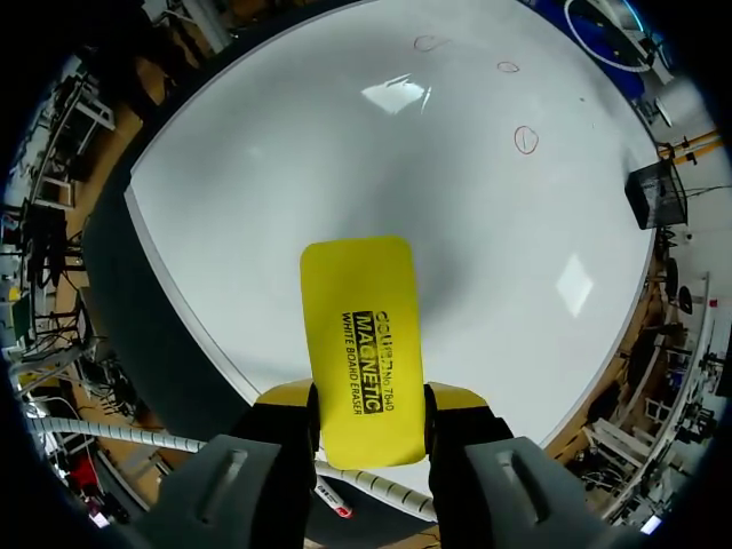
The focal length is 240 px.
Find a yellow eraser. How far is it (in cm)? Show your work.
Location: (359, 280)
Edge pixels: (310, 358), (419, 348)
Apparent size = sqrt((419 - 310)^2 + (358 - 348)^2) = 109 px
Real size ≈ 4.5 cm
Distance = focal length * real size / apparent size = 240 * 4.5 / 109 = 9.9 cm
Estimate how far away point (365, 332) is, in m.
0.09
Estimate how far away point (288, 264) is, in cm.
16.8
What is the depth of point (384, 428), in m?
0.09
